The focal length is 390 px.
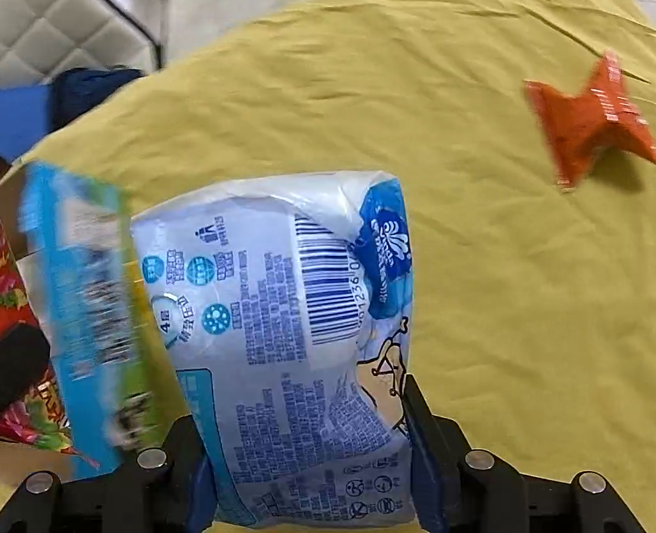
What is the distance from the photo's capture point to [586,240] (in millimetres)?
229

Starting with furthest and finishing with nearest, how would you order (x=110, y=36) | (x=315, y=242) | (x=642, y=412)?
(x=110, y=36) → (x=642, y=412) → (x=315, y=242)

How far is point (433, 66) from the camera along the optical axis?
271mm

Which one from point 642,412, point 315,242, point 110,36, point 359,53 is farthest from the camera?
point 110,36

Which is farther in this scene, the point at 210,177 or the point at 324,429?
the point at 210,177

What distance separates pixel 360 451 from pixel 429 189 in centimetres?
21.7

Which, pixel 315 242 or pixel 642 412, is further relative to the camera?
pixel 642 412

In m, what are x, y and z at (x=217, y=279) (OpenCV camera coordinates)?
(-0.021, 0.002, 0.073)

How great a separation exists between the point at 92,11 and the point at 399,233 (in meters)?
1.01

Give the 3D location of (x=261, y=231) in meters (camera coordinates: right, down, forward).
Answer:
(-0.013, -0.007, 0.075)

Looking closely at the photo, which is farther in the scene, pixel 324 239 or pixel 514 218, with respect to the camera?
pixel 514 218

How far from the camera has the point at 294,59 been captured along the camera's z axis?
30.1cm

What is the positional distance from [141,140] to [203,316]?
329 mm

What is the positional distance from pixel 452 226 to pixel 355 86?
0.13m

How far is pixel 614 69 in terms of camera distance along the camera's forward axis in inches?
8.58

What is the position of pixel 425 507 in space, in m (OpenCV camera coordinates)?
(0.022, 0.052, 0.072)

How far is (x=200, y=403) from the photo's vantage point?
76mm

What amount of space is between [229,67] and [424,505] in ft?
1.16

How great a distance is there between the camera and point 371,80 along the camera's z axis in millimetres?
284

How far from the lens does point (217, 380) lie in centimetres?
7.5

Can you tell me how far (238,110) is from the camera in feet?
1.02

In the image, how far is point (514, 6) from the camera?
0.841 ft

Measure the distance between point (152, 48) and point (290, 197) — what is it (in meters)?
1.01
